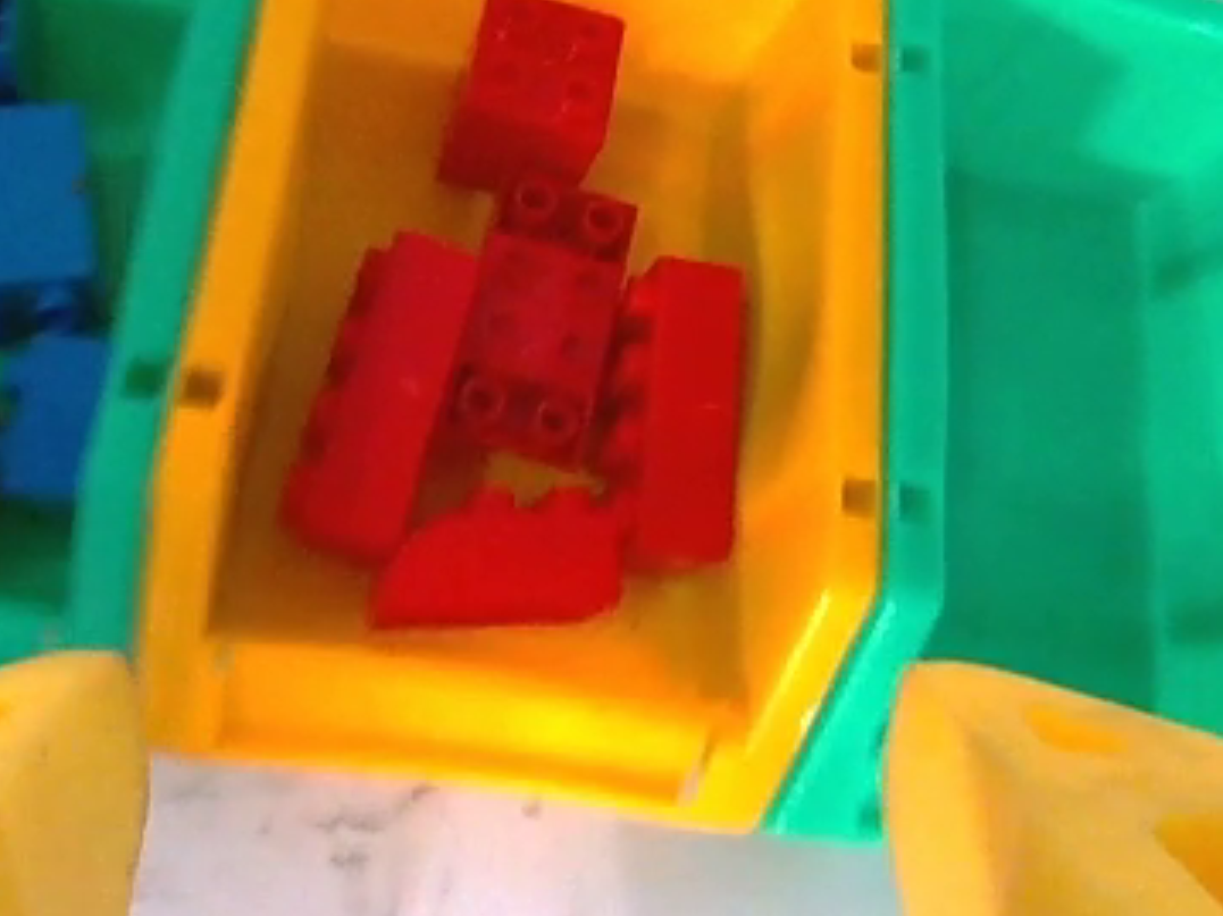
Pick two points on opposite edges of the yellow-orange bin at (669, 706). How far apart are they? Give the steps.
Physical size ≈ 12.0 cm
Endpoints: (206, 266), (880, 363)
Apparent size = √((880 − 206)² + (363 − 266)²) = 681 px
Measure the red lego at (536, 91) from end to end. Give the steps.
Physical size ≈ 4.0 cm
Endpoints: (515, 175), (559, 0)
Apparent size = √((559 − 515)² + (175 − 0)²) = 180 px
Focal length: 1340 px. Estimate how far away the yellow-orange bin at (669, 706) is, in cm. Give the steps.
Distance from the camera = focal length × physical size ÷ apparent size = 1340 × 12.0 ÷ 681 = 23.6 cm
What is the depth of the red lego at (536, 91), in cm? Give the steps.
Distance from the camera = focal length × physical size ÷ apparent size = 1340 × 4.0 ÷ 180 = 29.8 cm
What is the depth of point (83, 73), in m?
0.309
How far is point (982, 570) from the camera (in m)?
0.315
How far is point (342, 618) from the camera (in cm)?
27.1
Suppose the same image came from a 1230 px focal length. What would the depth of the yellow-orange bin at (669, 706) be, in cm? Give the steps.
Distance from the camera = focal length × physical size ÷ apparent size = 1230 × 12.0 ÷ 681 = 21.7 cm
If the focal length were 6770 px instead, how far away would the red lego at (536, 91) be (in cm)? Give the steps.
Distance from the camera = focal length × physical size ÷ apparent size = 6770 × 4.0 ÷ 180 = 150.4 cm
